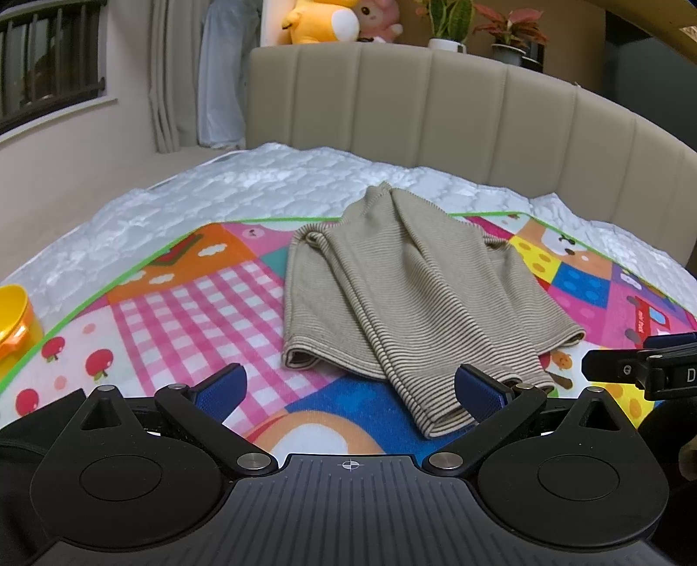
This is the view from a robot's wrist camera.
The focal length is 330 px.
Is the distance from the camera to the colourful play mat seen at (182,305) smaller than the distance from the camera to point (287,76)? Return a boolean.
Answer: true
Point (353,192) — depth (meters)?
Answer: 0.605 meters
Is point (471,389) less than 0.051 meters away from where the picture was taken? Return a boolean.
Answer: false
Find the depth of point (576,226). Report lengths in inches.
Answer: 23.1 inches
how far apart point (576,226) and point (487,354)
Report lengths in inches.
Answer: 21.6 inches
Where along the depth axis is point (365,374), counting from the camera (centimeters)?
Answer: 25.5 centimeters
